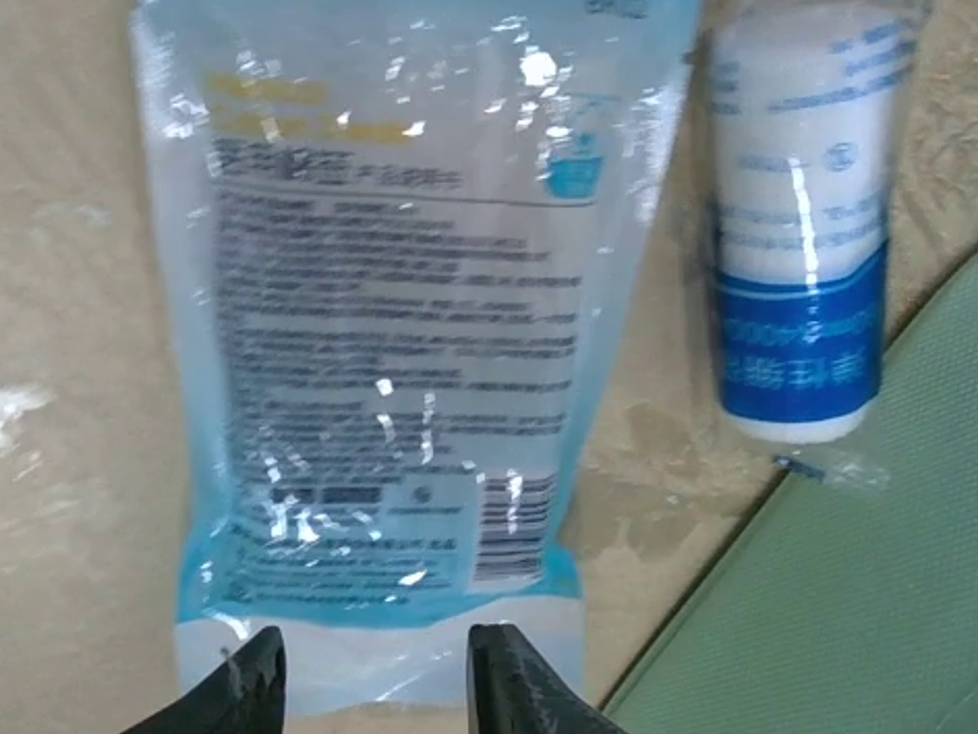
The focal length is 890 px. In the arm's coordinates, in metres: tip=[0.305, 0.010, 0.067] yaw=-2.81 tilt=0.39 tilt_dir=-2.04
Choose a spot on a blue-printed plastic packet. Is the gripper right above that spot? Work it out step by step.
Blue-printed plastic packet: pixel (411, 137)
Spot straight below the gripper: (344, 513)
Offset right in the picture ≈ 0.013 m
Offset up in the picture ≈ 0.073 m
Picture right, in the arm's axes = (cos(yaw), sin(yaw)) = (cos(-2.81), sin(-2.81)) = (-0.946, -0.326)
Picture up, in the arm's axes = (-sin(yaw), cos(yaw)) = (0.326, -0.946)
Move = offset right × picture right + offset up × picture up = 0.013 × (-0.946, -0.326) + 0.073 × (0.326, -0.946) = (0.012, -0.073) m
Target = tip + move = (0.305, 0.010) + (0.012, -0.073) = (0.317, -0.063) m
Length of the move = √(0.012² + (-0.073)²) = 0.074 m
Lined up (within 0.02 m)? 0.074 ≥ 0.02, so no
